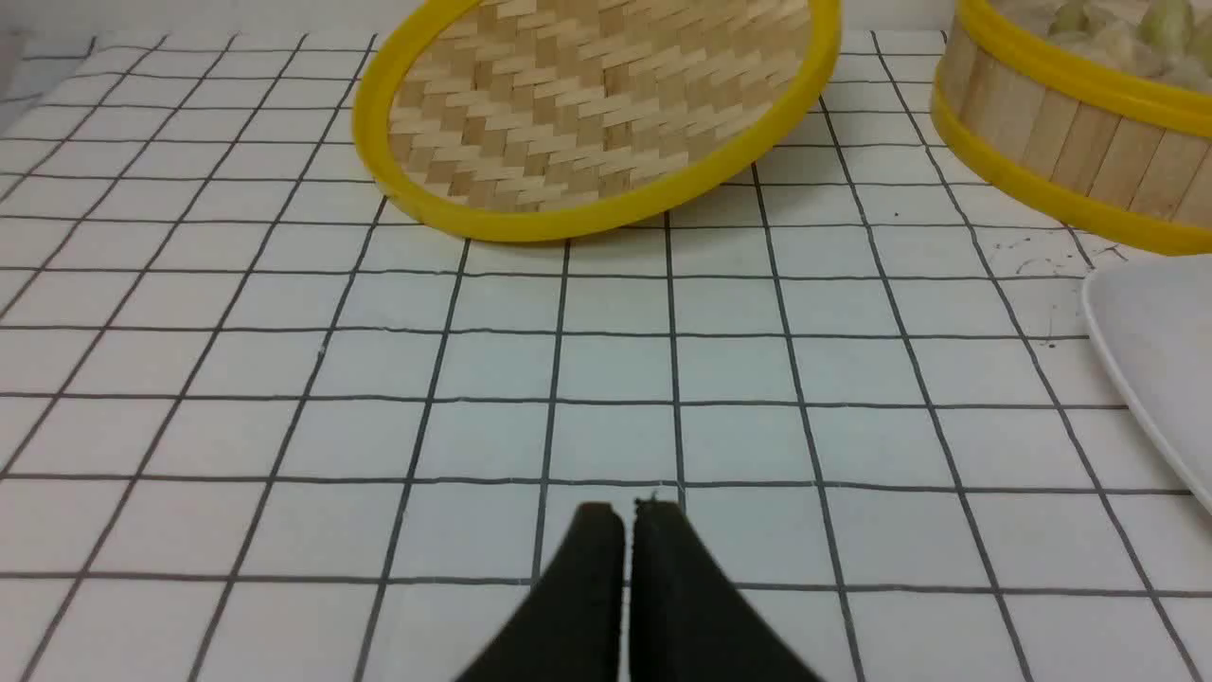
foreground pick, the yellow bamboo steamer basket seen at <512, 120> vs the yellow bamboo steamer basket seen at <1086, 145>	The yellow bamboo steamer basket seen at <1086, 145>
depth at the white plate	0.34 meters
